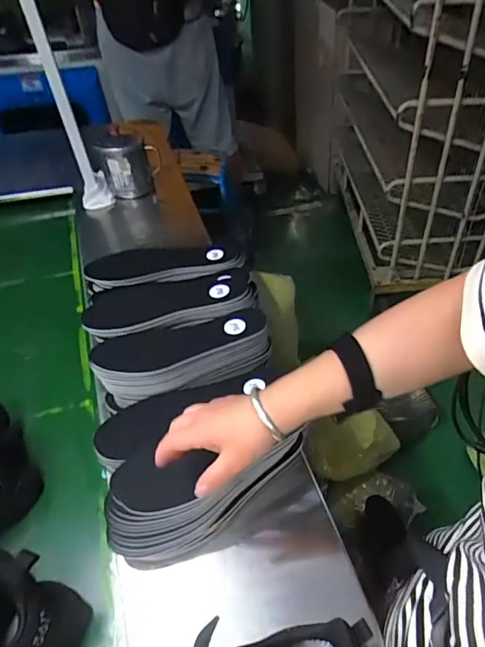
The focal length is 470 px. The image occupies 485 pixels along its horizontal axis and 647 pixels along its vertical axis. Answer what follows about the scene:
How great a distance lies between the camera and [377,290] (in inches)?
63.33

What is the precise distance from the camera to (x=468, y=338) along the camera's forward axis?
31.4cm

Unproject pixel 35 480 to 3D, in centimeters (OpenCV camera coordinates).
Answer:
(-24.7, 19.9, 57.9)

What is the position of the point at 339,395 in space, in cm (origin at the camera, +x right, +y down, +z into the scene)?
(8.4, 6.5, 38.5)

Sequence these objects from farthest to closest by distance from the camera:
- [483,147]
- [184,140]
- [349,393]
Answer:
[184,140], [483,147], [349,393]

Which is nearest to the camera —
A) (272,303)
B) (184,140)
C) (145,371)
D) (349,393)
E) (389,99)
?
(349,393)

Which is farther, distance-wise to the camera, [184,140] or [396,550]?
[184,140]

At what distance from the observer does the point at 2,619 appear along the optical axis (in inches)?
15.60

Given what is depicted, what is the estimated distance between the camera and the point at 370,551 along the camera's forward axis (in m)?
0.96

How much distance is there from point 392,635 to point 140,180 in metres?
0.95

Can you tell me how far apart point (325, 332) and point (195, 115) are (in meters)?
0.89

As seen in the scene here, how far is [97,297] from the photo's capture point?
2.455 ft

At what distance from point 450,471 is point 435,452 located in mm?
98

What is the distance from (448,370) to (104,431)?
1.246 ft

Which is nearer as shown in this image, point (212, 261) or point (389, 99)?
point (212, 261)

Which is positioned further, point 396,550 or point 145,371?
point 396,550

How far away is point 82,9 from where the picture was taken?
178.1cm

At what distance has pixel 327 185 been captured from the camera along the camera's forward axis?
243.8cm

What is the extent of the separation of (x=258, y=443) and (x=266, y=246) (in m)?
2.00

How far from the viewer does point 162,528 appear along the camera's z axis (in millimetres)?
477

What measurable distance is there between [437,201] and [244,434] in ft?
4.29

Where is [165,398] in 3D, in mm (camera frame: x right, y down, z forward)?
(-89, 100, 577)

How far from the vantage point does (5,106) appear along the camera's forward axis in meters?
1.80
